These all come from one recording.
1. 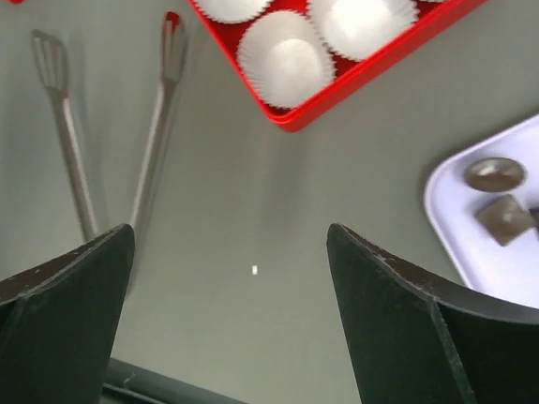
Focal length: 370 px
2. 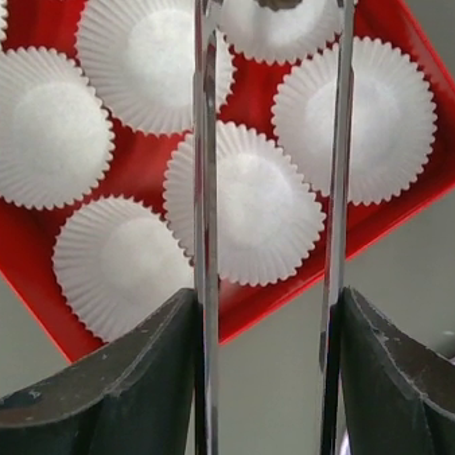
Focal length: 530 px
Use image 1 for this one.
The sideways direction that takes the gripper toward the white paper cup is right.
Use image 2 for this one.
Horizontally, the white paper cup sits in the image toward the left.
